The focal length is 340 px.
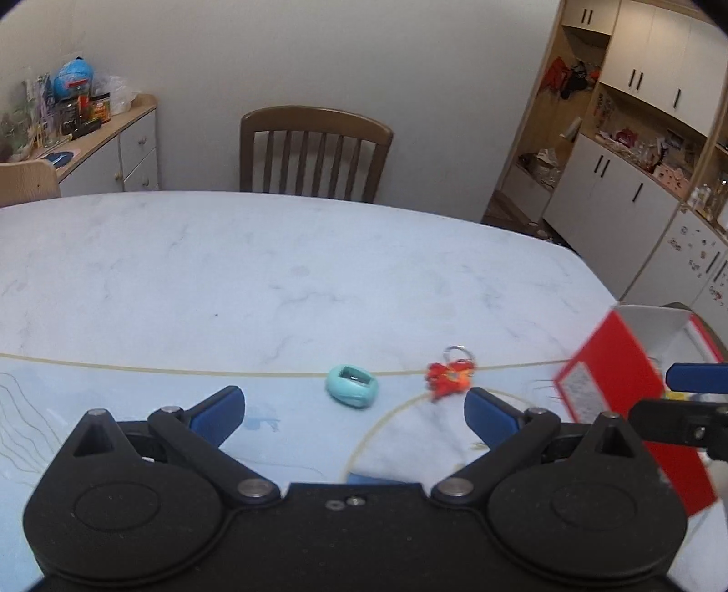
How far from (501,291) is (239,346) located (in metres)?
0.326

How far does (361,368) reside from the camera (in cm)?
25.7

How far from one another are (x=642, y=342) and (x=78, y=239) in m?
0.742

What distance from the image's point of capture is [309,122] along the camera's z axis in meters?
0.875

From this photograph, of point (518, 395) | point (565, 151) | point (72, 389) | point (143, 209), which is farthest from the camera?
point (565, 151)

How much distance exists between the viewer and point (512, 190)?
8.956ft

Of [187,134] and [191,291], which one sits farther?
[187,134]

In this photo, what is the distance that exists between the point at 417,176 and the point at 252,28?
792 millimetres

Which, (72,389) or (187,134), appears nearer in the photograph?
(72,389)

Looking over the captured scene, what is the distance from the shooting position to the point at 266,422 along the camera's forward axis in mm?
230

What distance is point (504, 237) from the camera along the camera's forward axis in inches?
21.03

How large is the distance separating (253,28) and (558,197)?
2384mm

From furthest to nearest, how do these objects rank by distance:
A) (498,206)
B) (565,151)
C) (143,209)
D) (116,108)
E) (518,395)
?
(498,206), (565,151), (116,108), (143,209), (518,395)

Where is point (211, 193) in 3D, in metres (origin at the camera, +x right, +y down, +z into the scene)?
(-0.213, -0.170, 0.443)

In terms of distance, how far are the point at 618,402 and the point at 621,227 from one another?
7.022 ft

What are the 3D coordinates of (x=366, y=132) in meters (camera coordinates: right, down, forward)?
(0.027, -0.527, 0.910)

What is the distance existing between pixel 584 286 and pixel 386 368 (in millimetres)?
435

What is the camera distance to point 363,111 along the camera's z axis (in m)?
0.975

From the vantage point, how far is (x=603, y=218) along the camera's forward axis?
1.793 m

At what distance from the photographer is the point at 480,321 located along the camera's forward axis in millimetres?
360

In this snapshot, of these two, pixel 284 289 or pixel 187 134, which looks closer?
pixel 284 289

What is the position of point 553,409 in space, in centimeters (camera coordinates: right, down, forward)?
(19.6, 9.9, 28.9)

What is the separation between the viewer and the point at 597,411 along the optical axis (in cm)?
25.1
